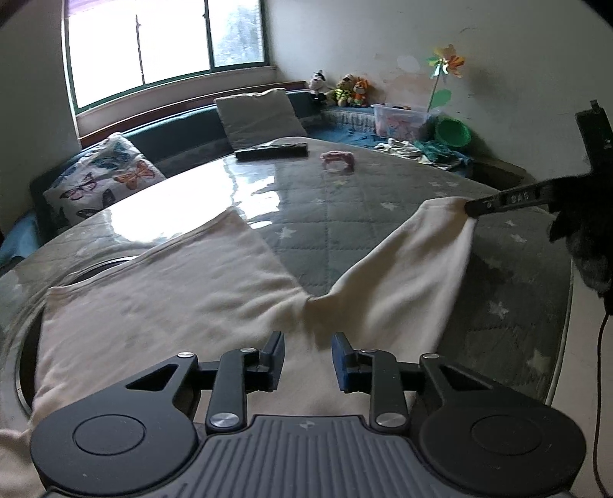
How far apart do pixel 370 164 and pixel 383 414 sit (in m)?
0.502

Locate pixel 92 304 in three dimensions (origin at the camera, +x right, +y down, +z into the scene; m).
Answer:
(-0.235, 0.038, 0.242)

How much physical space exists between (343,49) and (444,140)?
1.185 metres

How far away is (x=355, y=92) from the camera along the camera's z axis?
1946 millimetres

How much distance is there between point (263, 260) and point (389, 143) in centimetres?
155.5

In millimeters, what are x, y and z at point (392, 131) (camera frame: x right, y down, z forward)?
(565, -928, 1709)

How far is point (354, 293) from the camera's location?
0.205 metres

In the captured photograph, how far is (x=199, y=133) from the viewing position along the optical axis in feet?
5.447

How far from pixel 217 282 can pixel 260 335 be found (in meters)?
0.080

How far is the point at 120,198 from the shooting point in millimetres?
1168

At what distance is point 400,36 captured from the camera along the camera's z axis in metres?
1.440

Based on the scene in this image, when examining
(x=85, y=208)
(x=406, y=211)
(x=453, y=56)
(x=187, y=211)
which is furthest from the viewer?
(x=453, y=56)

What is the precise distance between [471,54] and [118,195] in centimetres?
221.4

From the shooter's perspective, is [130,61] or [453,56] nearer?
[453,56]

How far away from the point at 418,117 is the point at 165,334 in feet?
6.101

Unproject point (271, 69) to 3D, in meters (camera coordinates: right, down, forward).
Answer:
(-0.396, -2.111, 2.460)

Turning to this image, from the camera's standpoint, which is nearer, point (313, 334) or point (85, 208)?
point (313, 334)

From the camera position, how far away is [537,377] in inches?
5.90

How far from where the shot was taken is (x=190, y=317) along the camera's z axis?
0.223 metres

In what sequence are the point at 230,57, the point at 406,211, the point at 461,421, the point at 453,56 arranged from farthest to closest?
the point at 230,57 → the point at 453,56 → the point at 406,211 → the point at 461,421

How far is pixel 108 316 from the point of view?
0.752 ft

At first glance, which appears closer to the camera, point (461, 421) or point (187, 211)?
point (461, 421)

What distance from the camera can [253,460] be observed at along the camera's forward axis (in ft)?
0.160
